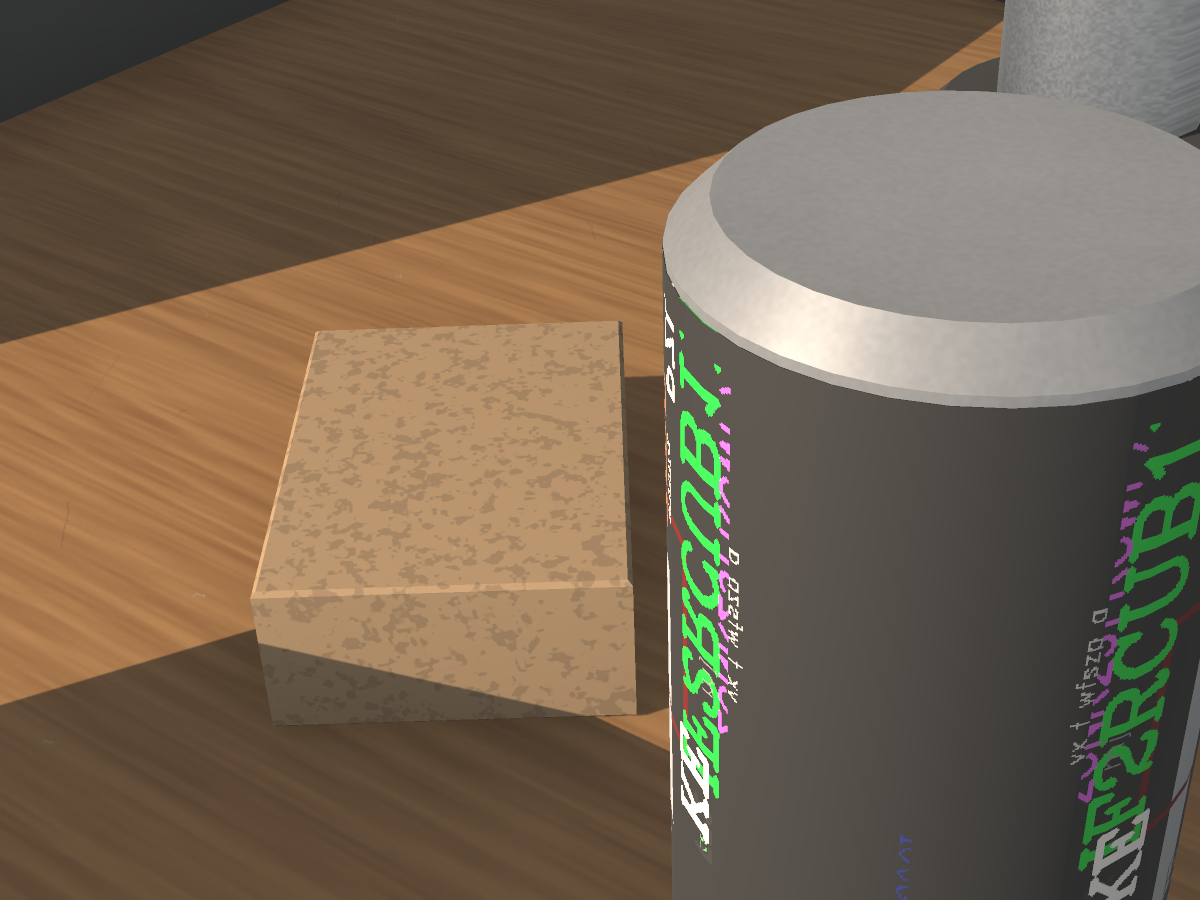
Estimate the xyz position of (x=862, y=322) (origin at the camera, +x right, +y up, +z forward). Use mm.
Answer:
(20, 10, 137)

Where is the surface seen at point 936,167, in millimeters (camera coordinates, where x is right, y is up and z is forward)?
(30, 25, 157)

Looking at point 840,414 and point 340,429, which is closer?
point 840,414

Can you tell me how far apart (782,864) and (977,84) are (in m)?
0.296

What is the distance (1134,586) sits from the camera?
0.146 m

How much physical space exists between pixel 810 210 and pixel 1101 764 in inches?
2.15

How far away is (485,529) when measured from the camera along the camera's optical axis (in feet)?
0.965

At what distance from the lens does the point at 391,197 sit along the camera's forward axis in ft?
1.529

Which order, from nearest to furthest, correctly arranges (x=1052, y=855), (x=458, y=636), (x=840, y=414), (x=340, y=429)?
(x=840, y=414) < (x=1052, y=855) < (x=458, y=636) < (x=340, y=429)

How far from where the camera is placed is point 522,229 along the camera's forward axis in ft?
1.470

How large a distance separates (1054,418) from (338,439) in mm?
201

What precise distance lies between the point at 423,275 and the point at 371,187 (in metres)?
0.053

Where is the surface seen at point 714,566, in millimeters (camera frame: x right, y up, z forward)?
(10, -10, 158)

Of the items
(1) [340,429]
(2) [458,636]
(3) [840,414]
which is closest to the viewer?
(3) [840,414]

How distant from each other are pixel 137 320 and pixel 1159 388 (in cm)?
31.9

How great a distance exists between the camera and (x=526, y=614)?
28.5 centimetres

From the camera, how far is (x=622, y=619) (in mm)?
285

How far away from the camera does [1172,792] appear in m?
0.168

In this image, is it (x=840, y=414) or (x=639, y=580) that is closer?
(x=840, y=414)

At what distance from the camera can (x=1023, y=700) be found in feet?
0.491

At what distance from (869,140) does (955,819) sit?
0.061 metres

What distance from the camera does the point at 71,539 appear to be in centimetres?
34.4
